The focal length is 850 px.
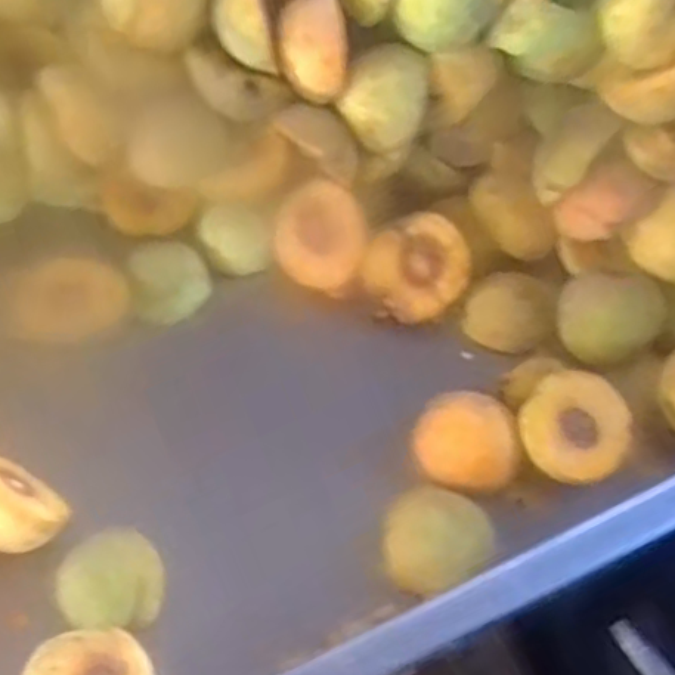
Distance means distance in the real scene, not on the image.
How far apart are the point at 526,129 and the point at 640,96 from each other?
0.244 ft

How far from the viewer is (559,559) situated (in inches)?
16.04

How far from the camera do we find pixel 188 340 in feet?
1.706

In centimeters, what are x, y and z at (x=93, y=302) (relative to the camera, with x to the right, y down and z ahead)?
(-14.5, -2.1, 50.8)

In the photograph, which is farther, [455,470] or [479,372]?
[479,372]

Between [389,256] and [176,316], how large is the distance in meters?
0.134

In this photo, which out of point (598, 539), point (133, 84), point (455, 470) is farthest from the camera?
point (133, 84)

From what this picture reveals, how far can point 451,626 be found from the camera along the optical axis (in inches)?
15.84

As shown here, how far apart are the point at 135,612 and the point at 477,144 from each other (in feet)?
1.092

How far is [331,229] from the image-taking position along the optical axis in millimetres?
532

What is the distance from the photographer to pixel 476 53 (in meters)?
0.497

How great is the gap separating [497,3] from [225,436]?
0.286m

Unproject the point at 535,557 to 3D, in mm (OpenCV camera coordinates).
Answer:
(97, 108, 412)

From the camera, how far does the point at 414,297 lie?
0.521 meters

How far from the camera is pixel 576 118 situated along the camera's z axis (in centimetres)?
49.6

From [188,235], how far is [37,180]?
9.4cm

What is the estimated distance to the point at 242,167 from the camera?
0.529 meters

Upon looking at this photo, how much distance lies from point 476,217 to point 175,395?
0.217m

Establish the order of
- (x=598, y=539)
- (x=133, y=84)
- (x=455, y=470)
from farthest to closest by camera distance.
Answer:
(x=133, y=84) > (x=455, y=470) > (x=598, y=539)

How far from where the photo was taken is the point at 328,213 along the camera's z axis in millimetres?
530

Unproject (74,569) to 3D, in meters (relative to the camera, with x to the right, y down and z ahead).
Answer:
(-0.133, 0.117, 0.420)

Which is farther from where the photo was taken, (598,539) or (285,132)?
(285,132)

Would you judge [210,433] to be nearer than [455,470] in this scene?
No
